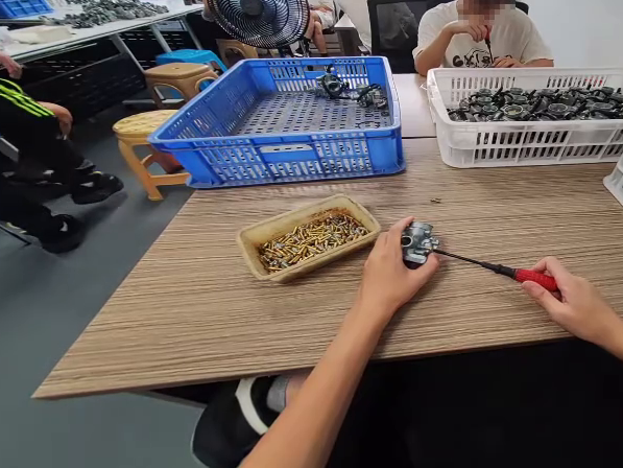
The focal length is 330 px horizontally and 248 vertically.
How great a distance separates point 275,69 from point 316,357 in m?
1.014

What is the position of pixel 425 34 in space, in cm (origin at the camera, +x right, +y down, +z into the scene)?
(34.7, -90.4, 96.6)

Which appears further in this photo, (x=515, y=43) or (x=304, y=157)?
(x=515, y=43)

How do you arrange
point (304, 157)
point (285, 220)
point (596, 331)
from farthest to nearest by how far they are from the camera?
point (304, 157)
point (285, 220)
point (596, 331)

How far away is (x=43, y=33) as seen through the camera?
79.47 inches

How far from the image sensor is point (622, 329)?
0.979 ft

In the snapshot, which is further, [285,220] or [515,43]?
[515,43]

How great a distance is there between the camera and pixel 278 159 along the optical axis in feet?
2.182

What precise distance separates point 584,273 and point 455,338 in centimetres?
21.9

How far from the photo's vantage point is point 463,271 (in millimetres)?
458

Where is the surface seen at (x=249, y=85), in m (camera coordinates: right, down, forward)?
(-0.182, -0.564, 1.013)

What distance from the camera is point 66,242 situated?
1910 millimetres

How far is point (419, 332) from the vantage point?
422mm

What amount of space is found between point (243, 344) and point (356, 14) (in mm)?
2129

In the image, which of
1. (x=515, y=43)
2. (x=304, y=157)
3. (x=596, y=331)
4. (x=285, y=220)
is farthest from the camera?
(x=515, y=43)

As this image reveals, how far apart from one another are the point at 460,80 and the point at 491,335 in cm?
82.2

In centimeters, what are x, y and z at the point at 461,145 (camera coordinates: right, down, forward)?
(27.6, -22.2, 58.0)

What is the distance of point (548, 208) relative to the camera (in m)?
0.522

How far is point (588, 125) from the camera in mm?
467

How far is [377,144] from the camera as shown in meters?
0.597

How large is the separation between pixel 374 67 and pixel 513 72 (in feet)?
1.371

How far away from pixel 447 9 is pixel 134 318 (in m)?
1.330

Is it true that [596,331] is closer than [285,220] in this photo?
Yes
